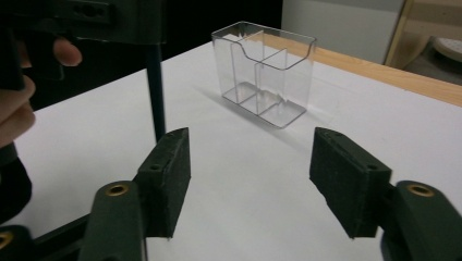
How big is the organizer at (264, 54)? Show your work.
Physical size ~ 13.4 cm
Edge pixels: (216, 64), (309, 85)
Apparent size = sqrt((309 - 216)**2 + (85 - 64)**2) = 95 px
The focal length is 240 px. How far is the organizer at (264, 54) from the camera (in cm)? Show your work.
Depth = focal length * physical size / apparent size = 240 * 13.4 / 95 = 33.9 cm
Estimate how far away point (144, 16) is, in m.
0.103
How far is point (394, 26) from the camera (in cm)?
115.1
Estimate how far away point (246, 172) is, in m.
0.262
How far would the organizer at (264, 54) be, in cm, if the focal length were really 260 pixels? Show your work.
Depth = focal length * physical size / apparent size = 260 * 13.4 / 95 = 36.7 cm
